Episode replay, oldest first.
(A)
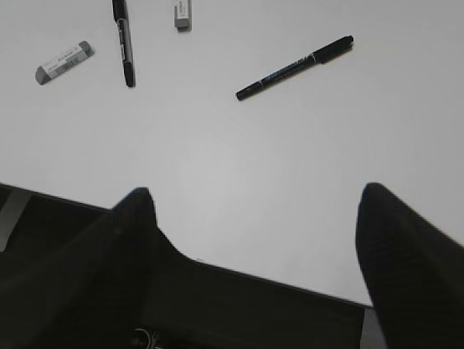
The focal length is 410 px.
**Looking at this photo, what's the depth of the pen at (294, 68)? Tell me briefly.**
Along the camera's viewing axis, the pen at (294, 68) is 41.8 cm out.

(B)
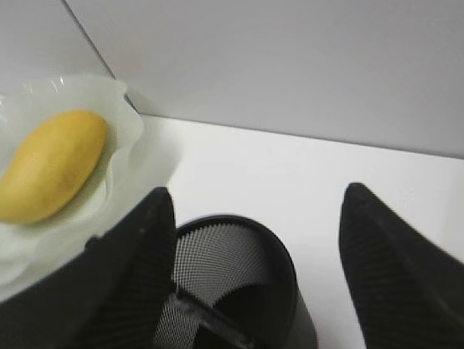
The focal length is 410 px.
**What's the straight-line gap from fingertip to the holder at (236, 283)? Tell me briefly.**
The separation between the fingertips and the holder at (236, 283) measures 14.7 cm.

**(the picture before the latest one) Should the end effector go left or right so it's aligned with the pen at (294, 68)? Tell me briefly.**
The pen at (294, 68) lies to the gripper's right.

